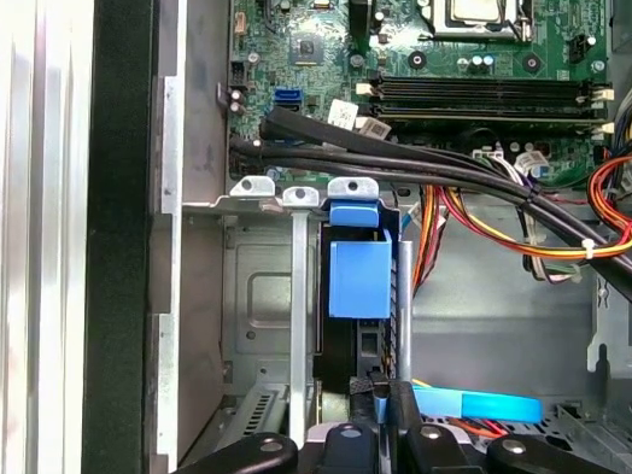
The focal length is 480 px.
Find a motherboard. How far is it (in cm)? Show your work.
Location: (437, 30)
Opposite edges: (230, 32), (605, 48)
Apparent span = √((605 - 230)² + (48 - 32)²) = 375 px
Real span ≈ 24.6 cm
Depth = focal length · real span / apparent span = 480 · 24.6 / 375 = 31.5 cm
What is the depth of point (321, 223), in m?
0.170
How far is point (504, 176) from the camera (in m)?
0.250
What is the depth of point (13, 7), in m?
0.323
